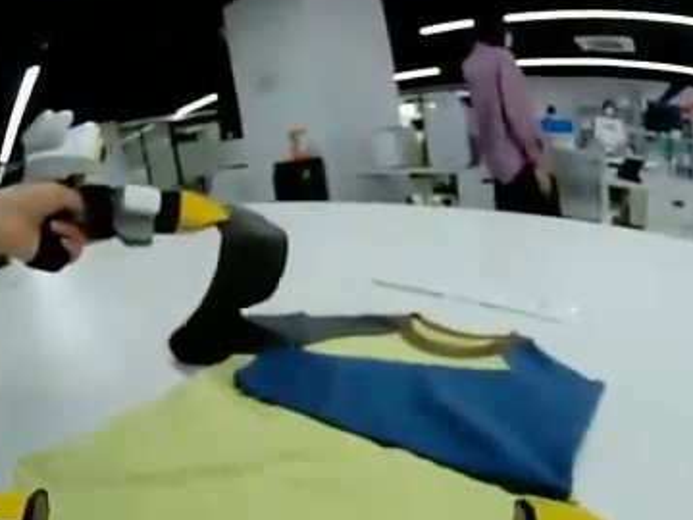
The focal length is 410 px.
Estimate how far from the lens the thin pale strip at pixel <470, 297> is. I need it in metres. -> 0.517m.
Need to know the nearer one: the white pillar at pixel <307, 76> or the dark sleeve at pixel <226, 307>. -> The dark sleeve.
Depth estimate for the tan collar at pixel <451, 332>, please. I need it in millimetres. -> 427mm.
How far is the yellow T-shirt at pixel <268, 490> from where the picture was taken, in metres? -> 0.231m.
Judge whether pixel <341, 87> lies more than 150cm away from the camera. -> Yep.
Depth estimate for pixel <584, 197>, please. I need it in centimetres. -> 201.0cm.
